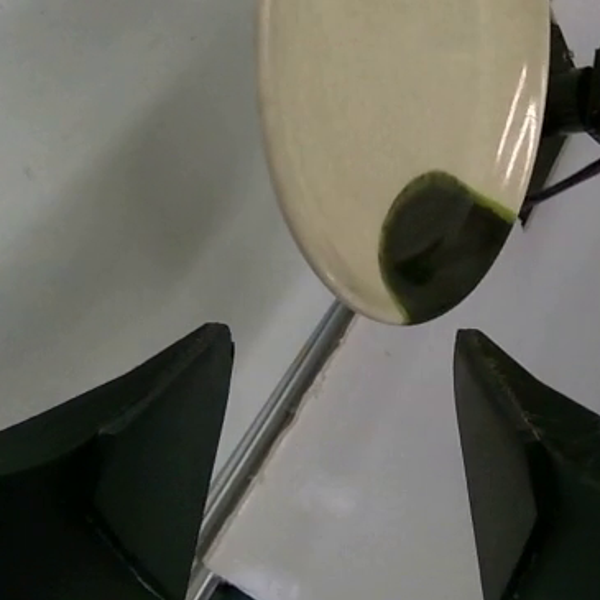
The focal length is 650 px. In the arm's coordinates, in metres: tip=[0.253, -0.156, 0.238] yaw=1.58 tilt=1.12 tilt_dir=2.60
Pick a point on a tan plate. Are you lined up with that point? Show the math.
Tan plate: at (405, 5)
Spot straight below the gripper: (1, 296)
Error right in the picture ≈ 0.045 m
Error up in the picture ≈ 0.095 m
Picture right, in the arm's axes = (cos(yaw), sin(yaw)) = (cos(1.58), sin(1.58)) = (-0.009, 1.000)
Picture up, in the arm's axes = (-sin(yaw), cos(yaw)) = (-1.000, -0.009)
Move = error right × picture right + error up × picture up = 0.045 × (-0.009, 1.000) + 0.095 × (-1.000, -0.009) = (-0.095, 0.044) m
Goal = tip + move = (0.253, -0.156) + (-0.095, 0.044) = (0.158, -0.112) m
Length of the move = √((-0.095)² + 0.044²) = 0.105 m
Lined up (within 0.02 m)? 0.105 ≥ 0.02, so no
